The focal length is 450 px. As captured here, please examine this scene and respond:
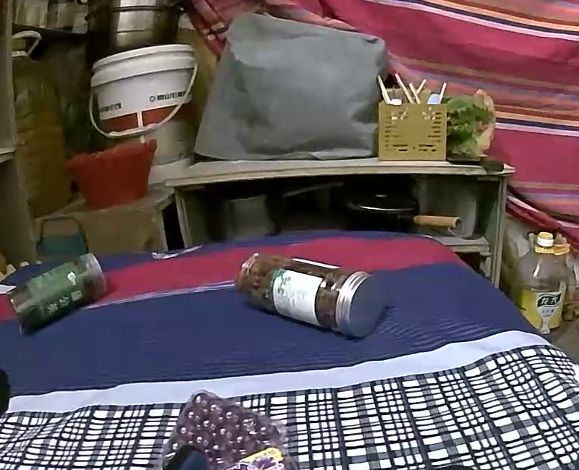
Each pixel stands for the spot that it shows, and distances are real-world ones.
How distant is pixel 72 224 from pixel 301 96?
1.916 feet

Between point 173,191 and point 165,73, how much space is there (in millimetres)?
345

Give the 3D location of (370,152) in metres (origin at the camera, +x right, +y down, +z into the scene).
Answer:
(0.179, -0.194, 1.009)

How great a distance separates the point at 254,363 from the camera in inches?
14.47

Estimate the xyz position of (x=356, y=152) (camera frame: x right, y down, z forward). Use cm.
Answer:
(14.8, -19.3, 101.3)

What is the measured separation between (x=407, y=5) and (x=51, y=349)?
47.95 inches

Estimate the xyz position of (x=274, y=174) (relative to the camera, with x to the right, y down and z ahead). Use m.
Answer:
(-0.034, -0.128, 0.944)

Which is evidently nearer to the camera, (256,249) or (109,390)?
(109,390)

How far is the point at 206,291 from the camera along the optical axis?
1.704 feet

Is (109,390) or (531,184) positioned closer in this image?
(109,390)

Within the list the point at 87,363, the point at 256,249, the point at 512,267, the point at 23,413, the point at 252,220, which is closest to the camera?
the point at 23,413

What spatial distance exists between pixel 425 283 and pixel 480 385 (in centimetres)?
18.1

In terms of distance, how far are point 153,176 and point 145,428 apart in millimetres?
917

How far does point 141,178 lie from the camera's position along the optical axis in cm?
101.0

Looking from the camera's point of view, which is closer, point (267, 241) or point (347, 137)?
point (267, 241)

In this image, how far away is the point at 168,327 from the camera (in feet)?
1.459

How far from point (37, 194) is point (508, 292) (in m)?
1.338

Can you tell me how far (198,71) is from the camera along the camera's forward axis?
4.043ft

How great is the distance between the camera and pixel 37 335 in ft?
1.541

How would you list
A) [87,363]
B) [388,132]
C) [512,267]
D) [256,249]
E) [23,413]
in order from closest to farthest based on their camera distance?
[23,413] < [87,363] < [256,249] < [388,132] < [512,267]

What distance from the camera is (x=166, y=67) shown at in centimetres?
109.8

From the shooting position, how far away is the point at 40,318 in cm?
48.1

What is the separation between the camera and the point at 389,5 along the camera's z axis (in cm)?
116.4
